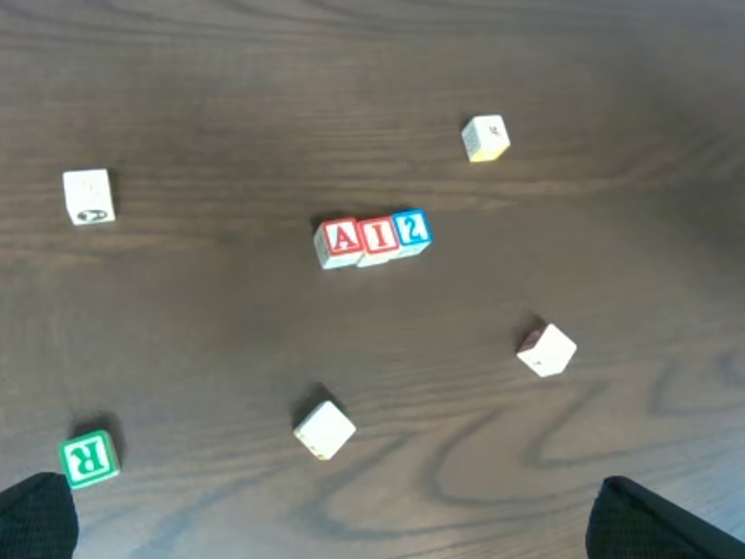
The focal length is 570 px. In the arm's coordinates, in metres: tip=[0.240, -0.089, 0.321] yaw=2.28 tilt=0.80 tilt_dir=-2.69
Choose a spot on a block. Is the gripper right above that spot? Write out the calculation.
Block: pixel (325, 429)
Where the gripper would land: (208, 490)
Gap right in the picture: about 0.077 m
Gap up in the picture: about 0.042 m
Picture right, in the arm's axes = (cos(yaw), sin(yaw)) = (cos(2.28), sin(2.28)) = (-0.651, 0.759)
Picture up, in the arm's axes = (-sin(yaw), cos(yaw)) = (-0.759, -0.651)
Move = gap right * picture right + gap up * picture up = 0.077 * (-0.651, 0.759) + 0.042 * (-0.759, -0.651) = (-0.082, 0.031) m
Target = tip + move = (0.240, -0.089) + (-0.082, 0.031) = (0.158, -0.058) m
Distance to move = sqrt((-0.082)^2 + 0.031^2) = 0.088 m
Lined up (within 0.02 m)? 0.088 >= 0.02, so no
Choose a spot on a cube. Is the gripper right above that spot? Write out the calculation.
Cube: pixel (549, 348)
Where the gripper would land: (208, 490)
Gap right in the picture: about 0.268 m
Gap up in the picture: about 0.114 m
Picture right, in the arm's axes = (cos(yaw), sin(yaw)) = (cos(2.28), sin(2.28)) = (-0.651, 0.759)
Picture up, in the arm's axes = (-sin(yaw), cos(yaw)) = (-0.759, -0.651)
Move = gap right * picture right + gap up * picture up = 0.268 * (-0.651, 0.759) + 0.114 * (-0.759, -0.651) = (-0.261, 0.129) m
Target = tip + move = (0.240, -0.089) + (-0.261, 0.129) = (-0.021, 0.040) m
Distance to move = sqrt((-0.261)^2 + 0.129^2) = 0.291 m
Lined up (within 0.02 m)? 0.291 >= 0.02, so no
